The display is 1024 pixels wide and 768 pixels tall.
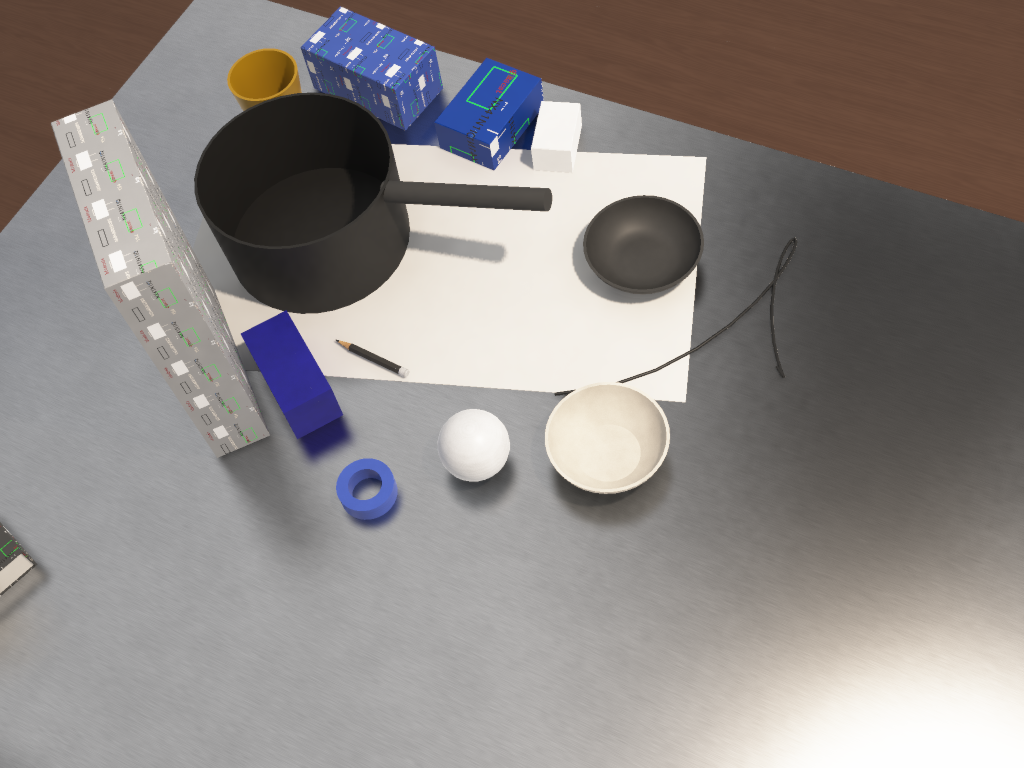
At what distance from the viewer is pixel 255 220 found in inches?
53.04

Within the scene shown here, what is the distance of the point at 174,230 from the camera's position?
3.686ft

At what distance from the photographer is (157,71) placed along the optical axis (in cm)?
148.7

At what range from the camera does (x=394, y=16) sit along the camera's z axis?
95.25 inches

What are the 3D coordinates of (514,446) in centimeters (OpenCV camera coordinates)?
(0.2, 5.9, 117.9)

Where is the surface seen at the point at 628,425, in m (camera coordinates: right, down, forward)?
(0.109, 0.039, 1.171)

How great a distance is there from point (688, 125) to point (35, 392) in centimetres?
74.3

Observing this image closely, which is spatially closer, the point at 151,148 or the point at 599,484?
the point at 599,484

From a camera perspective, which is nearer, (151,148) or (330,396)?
(330,396)

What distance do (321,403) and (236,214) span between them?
28.0 cm

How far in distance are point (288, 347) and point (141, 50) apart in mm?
1481

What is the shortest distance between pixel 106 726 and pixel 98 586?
0.133m

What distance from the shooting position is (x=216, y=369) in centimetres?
109.6

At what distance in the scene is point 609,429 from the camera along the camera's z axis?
1173mm

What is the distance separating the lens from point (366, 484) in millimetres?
1175

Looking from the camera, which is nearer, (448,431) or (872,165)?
(448,431)

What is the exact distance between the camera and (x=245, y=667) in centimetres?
109.5
